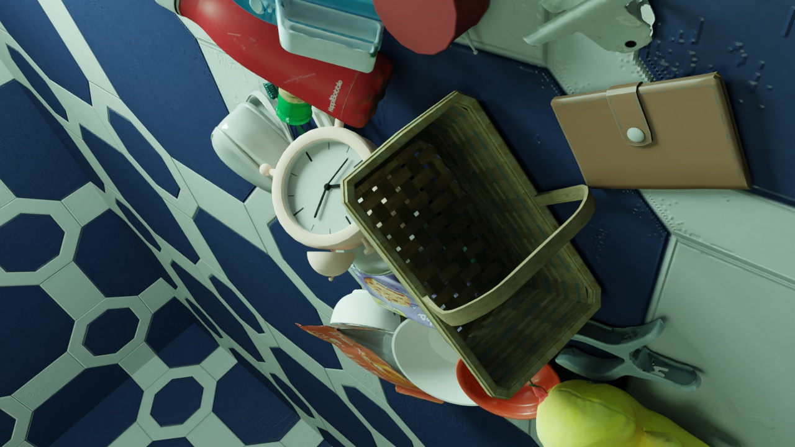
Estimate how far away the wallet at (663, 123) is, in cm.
39.7
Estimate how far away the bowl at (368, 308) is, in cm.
92.1
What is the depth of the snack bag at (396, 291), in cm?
70.5
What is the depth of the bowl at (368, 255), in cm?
66.1
